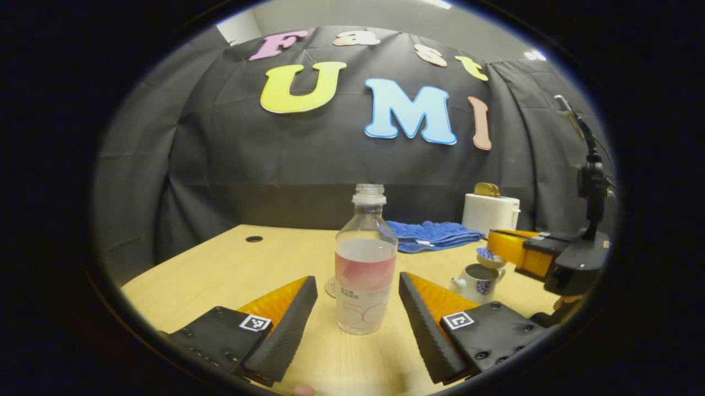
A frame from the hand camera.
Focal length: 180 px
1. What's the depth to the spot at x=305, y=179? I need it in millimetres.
It's 577 millimetres away.
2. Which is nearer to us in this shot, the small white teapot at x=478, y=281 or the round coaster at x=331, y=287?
That would be the small white teapot.
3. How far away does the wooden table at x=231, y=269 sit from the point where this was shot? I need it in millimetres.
That's 294 millimetres.
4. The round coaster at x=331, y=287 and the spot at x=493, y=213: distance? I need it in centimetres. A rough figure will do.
I get 58 centimetres.
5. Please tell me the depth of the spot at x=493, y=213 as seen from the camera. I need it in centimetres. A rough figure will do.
That's 47 centimetres.
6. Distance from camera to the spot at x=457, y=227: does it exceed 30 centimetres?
Yes.
